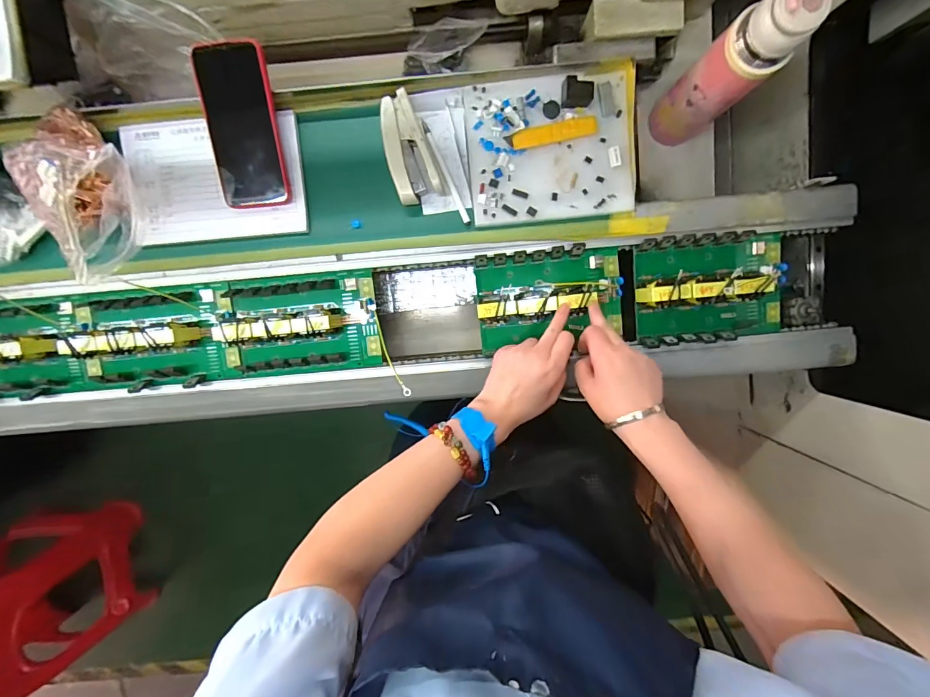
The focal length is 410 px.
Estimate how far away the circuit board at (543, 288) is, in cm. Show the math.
Edges: (476, 306), (621, 288)
Real size parallel to the image plane ≈ 17.5 cm
Apparent size = √((621 - 476)² + (306 - 288)²) = 146 px
Depth = focal length · real size / apparent size = 410 · 17.5 / 146 = 49.1 cm
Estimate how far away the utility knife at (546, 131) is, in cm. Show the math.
Edges: (508, 143), (597, 123)
Real size parallel to the image plane ≈ 10.4 cm
Apparent size = √((597 - 508)² + (143 - 123)²) = 91 px
Depth = focal length · real size / apparent size = 410 · 10.4 / 91 = 46.9 cm
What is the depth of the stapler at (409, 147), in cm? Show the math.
Edges: (382, 97), (420, 203)
Real size parallel to the image plane ≈ 12.9 cm
Apparent size = √((420 - 382)² + (203 - 97)²) = 113 px
Depth = focal length · real size / apparent size = 410 · 12.9 / 113 = 46.8 cm
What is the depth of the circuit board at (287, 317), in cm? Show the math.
Edges: (212, 331), (376, 317)
Real size parallel to the image plane ≈ 19.8 cm
Apparent size = √((376 - 212)² + (331 - 317)²) = 165 px
Depth = focal length · real size / apparent size = 410 · 19.8 / 165 = 49.2 cm
